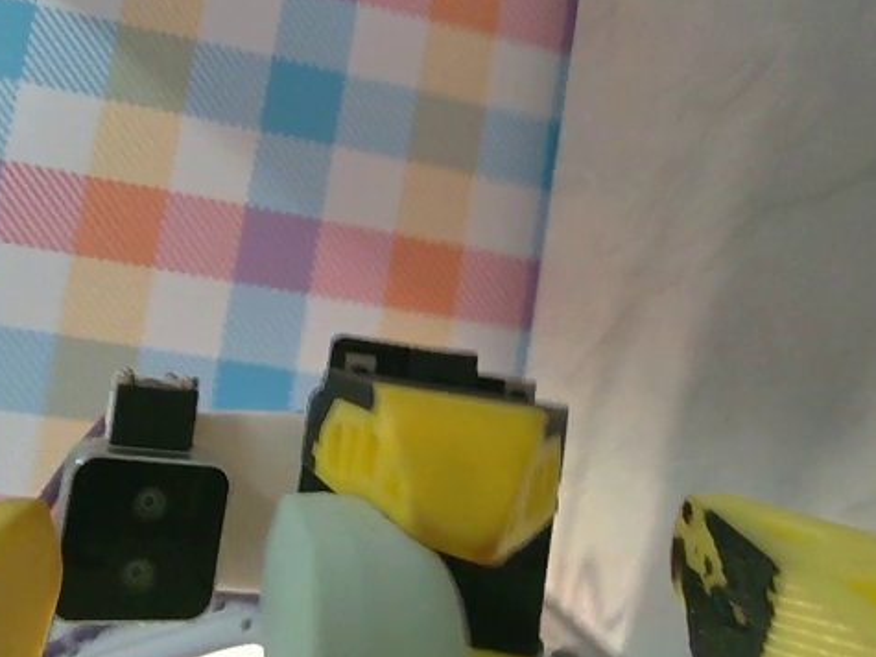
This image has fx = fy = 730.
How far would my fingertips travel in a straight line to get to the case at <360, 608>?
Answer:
about 0.02 m
